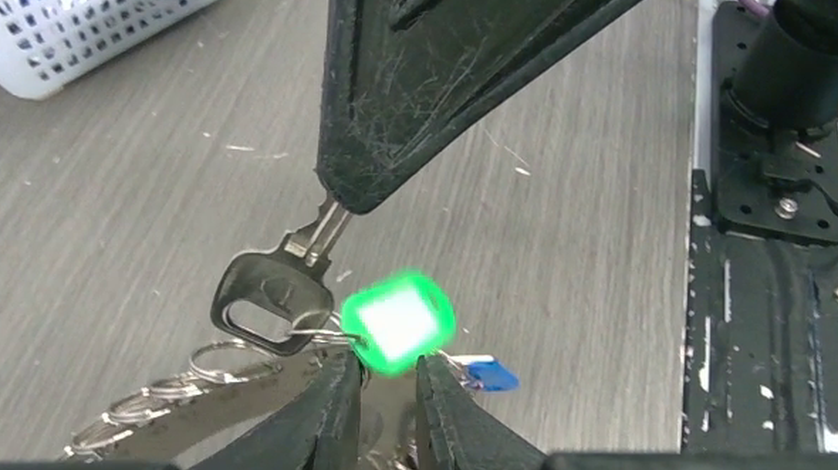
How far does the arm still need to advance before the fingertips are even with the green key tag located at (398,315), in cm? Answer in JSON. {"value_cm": 0.8}
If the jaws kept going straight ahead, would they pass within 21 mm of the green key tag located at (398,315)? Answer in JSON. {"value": true}
